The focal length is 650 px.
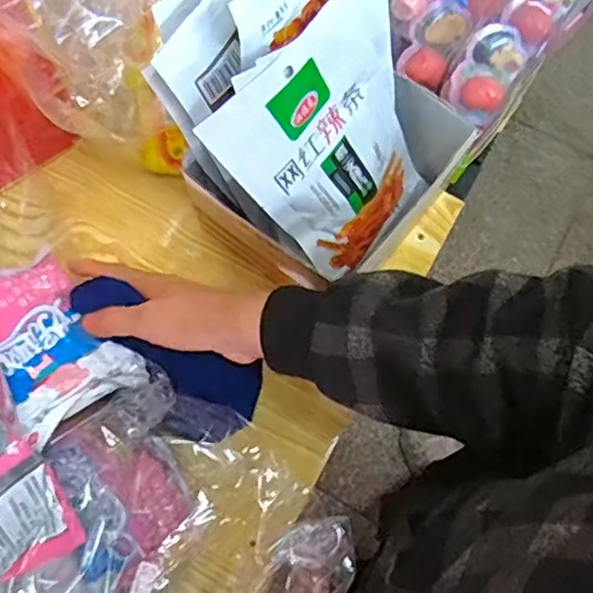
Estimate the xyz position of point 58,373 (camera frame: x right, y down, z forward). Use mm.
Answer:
(-172, 55, 472)

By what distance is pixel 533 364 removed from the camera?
367 millimetres

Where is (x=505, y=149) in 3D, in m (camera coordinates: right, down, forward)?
(0.517, -0.364, 1.608)

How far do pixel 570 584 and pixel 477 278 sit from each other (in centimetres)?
23.2

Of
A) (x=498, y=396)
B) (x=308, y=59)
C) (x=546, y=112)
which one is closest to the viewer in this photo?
(x=498, y=396)

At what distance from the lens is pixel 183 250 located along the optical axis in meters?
0.607

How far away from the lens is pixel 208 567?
527mm

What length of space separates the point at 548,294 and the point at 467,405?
79mm

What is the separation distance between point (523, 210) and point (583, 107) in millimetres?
348

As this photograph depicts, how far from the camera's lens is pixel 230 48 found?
42.1cm

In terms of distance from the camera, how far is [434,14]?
52.5 cm

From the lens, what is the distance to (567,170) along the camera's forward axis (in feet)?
5.301

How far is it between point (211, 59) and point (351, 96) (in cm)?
11.0

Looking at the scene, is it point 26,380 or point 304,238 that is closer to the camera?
point 26,380

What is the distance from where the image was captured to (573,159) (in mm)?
1623

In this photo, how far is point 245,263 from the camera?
605mm

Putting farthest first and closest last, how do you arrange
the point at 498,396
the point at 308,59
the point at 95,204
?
the point at 95,204 → the point at 308,59 → the point at 498,396

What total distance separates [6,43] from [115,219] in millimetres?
228

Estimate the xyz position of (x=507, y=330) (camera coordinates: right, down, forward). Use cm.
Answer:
(11.8, 1.9, 37.0)

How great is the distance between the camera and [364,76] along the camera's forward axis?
47.2 cm

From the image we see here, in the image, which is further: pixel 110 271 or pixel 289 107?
pixel 110 271

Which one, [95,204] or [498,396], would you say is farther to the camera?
[95,204]

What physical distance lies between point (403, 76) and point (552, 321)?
0.253 meters
